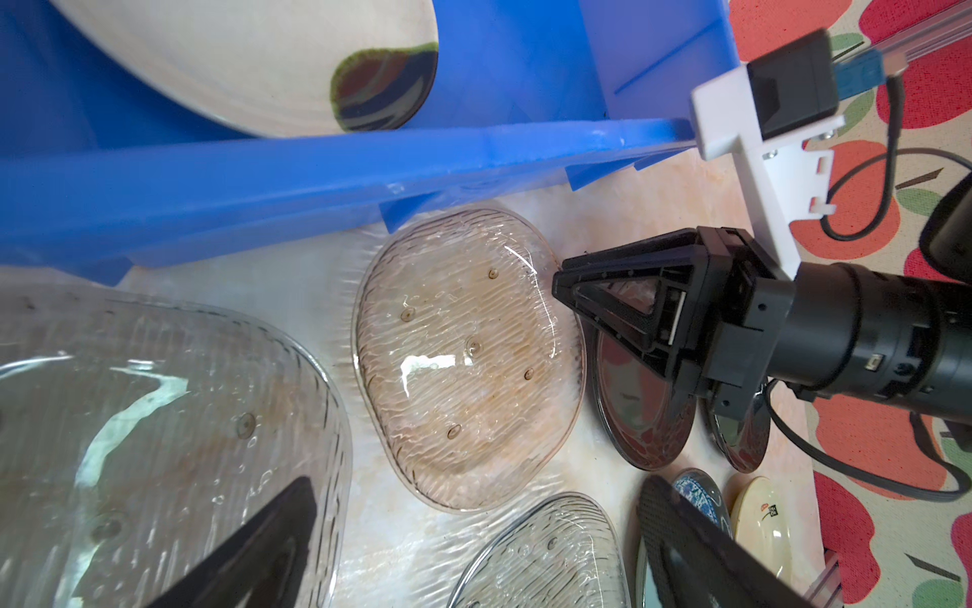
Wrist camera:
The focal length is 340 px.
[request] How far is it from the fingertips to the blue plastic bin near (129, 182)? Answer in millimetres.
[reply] It measures 96 mm.
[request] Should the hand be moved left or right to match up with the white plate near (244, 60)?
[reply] For the white plate near (244, 60), it's left.
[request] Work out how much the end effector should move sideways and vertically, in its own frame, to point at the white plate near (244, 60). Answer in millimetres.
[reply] It's 95 mm left and 107 mm up.
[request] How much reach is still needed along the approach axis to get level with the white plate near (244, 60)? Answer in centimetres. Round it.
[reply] About 11 cm along the axis.
